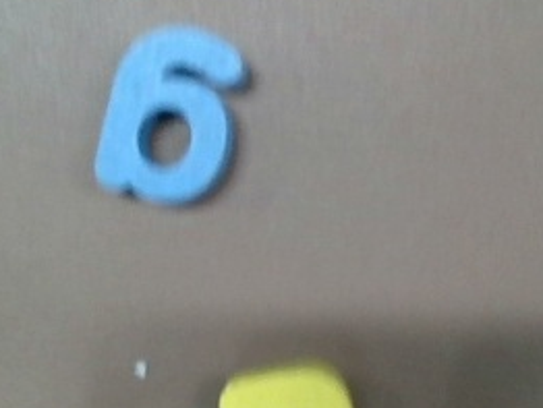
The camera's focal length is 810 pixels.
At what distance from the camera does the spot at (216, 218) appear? Looks like 16.2 cm.
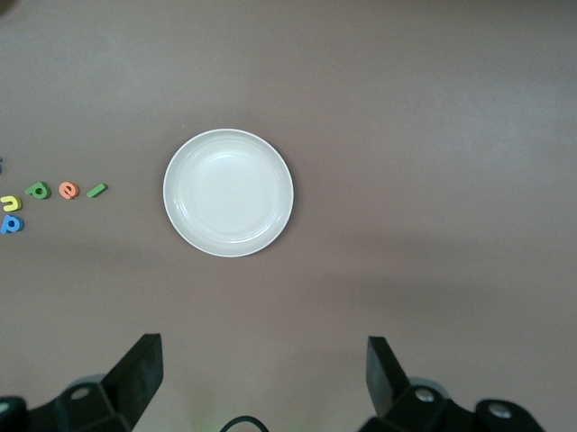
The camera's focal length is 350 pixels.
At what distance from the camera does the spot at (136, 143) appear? Looks like 54.1 cm.
